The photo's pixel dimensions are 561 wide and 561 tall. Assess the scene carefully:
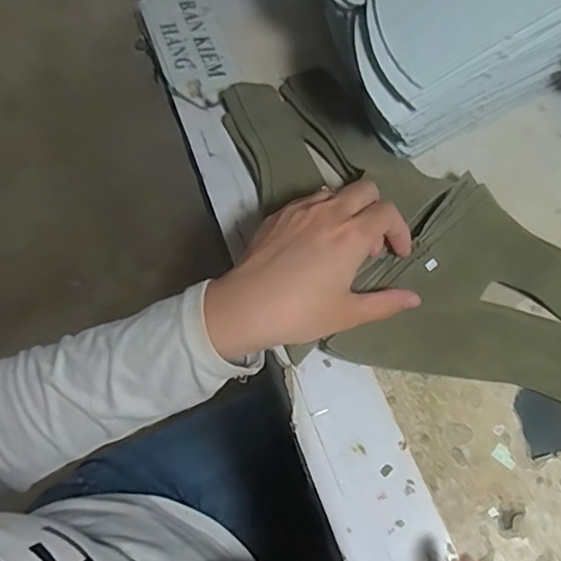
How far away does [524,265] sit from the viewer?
0.36 metres

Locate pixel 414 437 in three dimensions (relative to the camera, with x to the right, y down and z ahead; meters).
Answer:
(0.082, 0.095, 0.334)

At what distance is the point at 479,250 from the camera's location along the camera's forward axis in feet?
1.20

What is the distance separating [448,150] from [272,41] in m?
0.17

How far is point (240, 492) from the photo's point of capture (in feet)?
1.71

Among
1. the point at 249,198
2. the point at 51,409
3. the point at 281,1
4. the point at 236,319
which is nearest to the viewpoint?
the point at 236,319

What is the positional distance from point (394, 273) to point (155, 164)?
132.1 centimetres

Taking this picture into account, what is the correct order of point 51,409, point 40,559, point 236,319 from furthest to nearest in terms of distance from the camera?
point 51,409, point 236,319, point 40,559

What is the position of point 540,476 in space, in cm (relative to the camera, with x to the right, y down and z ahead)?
(15.5, 11.7, 31.9)

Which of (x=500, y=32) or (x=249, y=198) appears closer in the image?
(x=500, y=32)

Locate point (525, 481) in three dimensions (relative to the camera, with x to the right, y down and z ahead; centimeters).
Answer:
(14.5, 11.9, 31.9)

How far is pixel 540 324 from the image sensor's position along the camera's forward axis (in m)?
0.35

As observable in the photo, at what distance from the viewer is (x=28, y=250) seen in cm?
162.1

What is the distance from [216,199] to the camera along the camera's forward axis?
16.05 inches

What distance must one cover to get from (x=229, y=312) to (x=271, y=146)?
0.15 meters

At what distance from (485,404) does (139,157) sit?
1412 mm

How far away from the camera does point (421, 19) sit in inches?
12.63

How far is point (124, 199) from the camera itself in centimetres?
159.7

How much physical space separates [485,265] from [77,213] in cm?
142.8

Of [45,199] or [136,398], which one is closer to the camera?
[136,398]

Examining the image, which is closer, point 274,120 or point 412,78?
point 412,78

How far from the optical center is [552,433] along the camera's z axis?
1.078 feet

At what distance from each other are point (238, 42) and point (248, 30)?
1.4 centimetres
